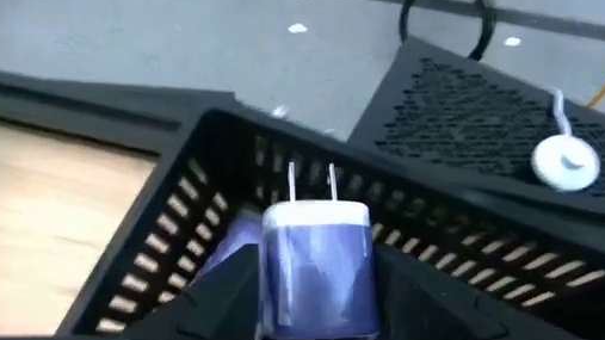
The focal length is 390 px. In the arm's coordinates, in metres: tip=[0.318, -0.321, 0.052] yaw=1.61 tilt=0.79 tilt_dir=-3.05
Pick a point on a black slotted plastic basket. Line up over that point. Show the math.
Black slotted plastic basket: at (541, 245)
Spot straight below the gripper: (315, 259)
Gap right in the image ≈ 0.066 m
Gap up in the image ≈ 0.005 m
Image right, in the arm's axes = (cos(yaw), sin(yaw)) = (cos(1.61), sin(1.61)) = (-0.039, 0.999)
Image up, in the arm's axes = (-sin(yaw), cos(yaw)) = (-0.999, -0.039)
Move = gap right * image right + gap up * image up = 0.066 * (-0.039, 0.999) + 0.005 * (-0.999, -0.039) = (-0.008, 0.066) m
Target = tip + move = (0.318, -0.321) + (-0.008, 0.066) = (0.310, -0.255) m
Distance to move = sqrt((-0.008)^2 + 0.066^2) = 0.066 m
Lined up before moving (within 0.02 m)? 0.066 >= 0.02, so no
